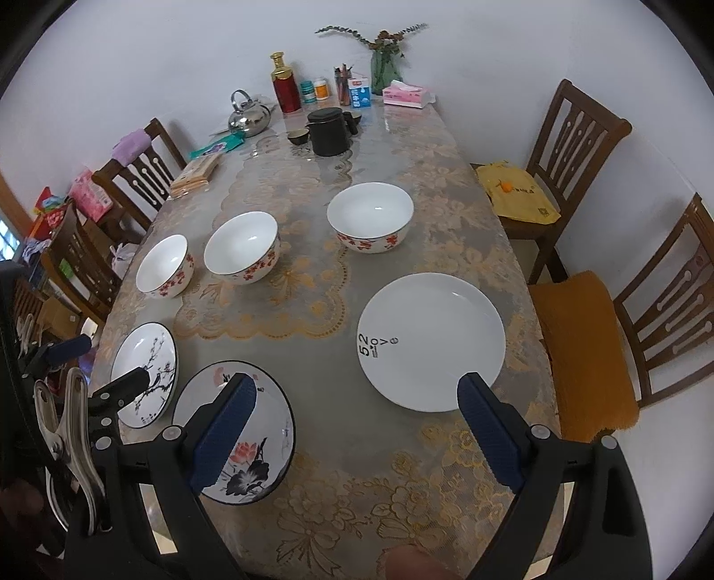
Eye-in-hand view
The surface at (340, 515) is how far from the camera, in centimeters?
Around 22.9 cm

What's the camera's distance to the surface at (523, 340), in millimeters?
Around 307 mm

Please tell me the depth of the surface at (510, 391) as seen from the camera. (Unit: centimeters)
Around 27.6 cm

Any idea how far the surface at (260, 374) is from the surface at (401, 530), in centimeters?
Around 24.3 cm

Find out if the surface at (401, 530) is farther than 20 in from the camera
Nope

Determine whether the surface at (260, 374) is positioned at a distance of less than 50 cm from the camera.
Yep

